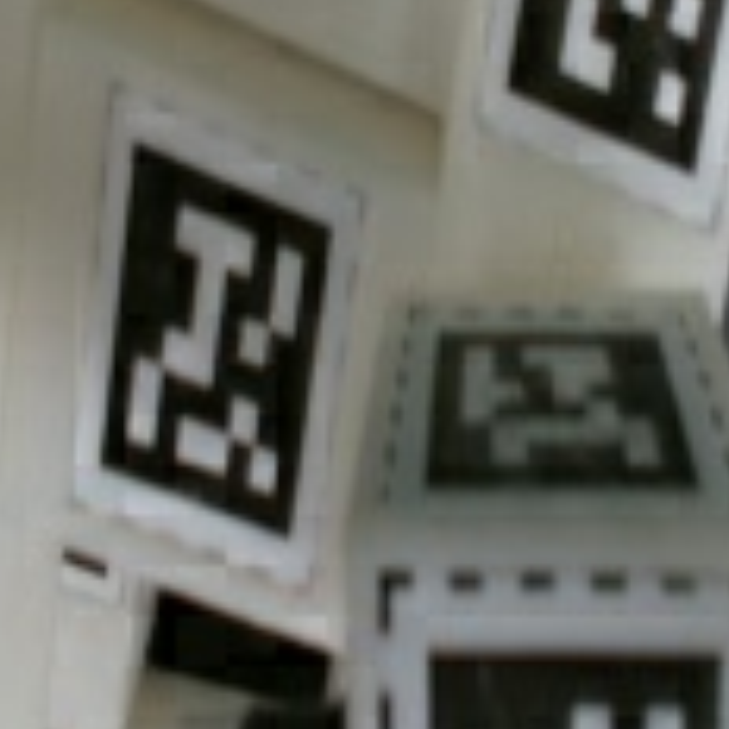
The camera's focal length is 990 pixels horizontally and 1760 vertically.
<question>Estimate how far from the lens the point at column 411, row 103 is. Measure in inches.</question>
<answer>4.2 in</answer>
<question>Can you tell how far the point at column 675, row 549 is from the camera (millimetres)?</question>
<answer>61 mm</answer>
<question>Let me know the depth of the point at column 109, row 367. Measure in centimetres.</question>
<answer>10.6 cm</answer>
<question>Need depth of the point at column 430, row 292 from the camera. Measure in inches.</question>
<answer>4.1 in</answer>
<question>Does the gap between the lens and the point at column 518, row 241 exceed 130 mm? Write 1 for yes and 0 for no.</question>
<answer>0</answer>
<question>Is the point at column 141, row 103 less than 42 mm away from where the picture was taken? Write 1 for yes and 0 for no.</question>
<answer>0</answer>
